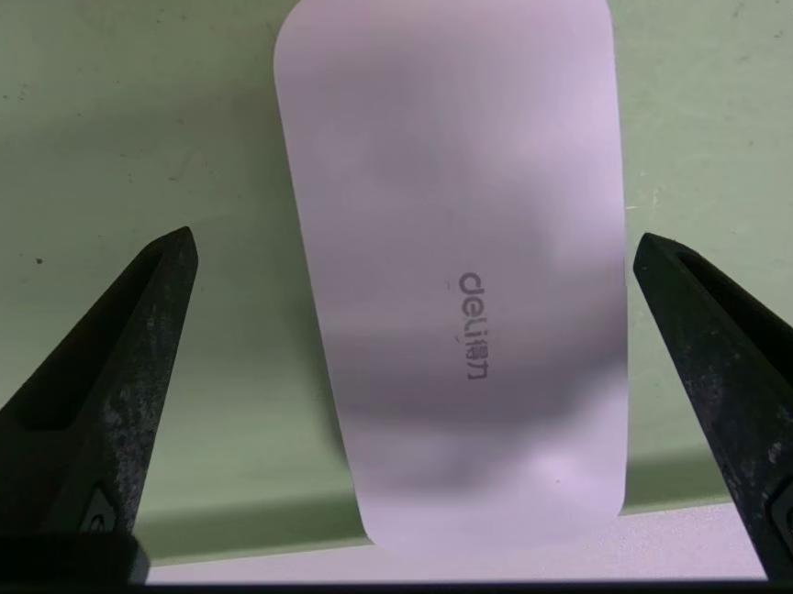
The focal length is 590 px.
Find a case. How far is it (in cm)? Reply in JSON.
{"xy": [452, 247], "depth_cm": 11.1}
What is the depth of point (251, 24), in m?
0.129
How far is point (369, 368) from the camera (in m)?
0.119
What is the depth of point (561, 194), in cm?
10.9
